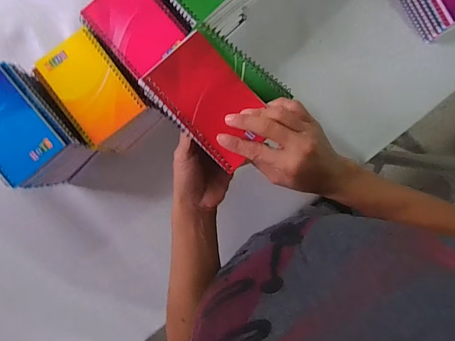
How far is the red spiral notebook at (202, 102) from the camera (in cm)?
36.5
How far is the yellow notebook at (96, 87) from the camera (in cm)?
44.0
